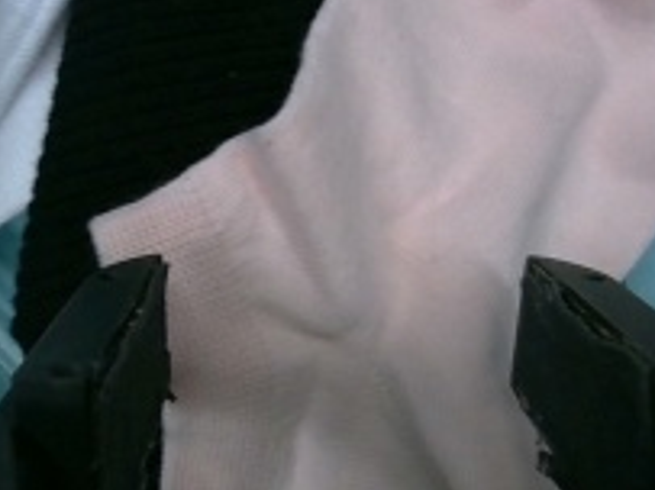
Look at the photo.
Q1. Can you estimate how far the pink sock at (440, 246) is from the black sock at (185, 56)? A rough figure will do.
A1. 2in.

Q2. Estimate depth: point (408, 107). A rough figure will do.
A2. 5in.

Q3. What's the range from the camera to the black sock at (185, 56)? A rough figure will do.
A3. 4in.

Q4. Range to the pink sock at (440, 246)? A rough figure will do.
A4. 5in.

